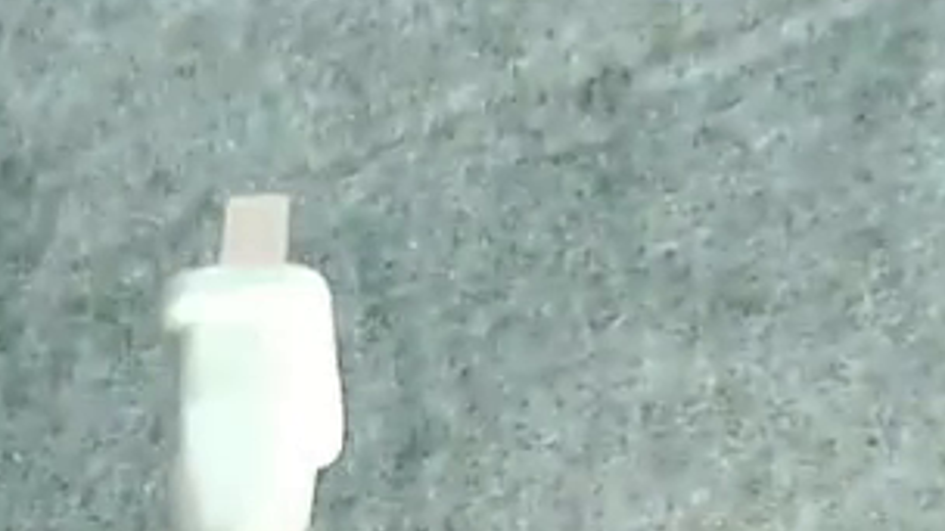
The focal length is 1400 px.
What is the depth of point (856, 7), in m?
0.208
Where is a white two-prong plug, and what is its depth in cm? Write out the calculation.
Location: (250, 399)
Opposite edges: (173, 484), (319, 481)
Span in the image = sqrt((319 - 173)^2 + (484 - 481)^2) = 146 px
Actual span: about 1.3 cm
Depth = focal length * actual span / span in the image = 1400 * 1.3 / 146 = 12.5 cm
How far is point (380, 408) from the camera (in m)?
0.206
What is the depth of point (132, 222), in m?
0.207
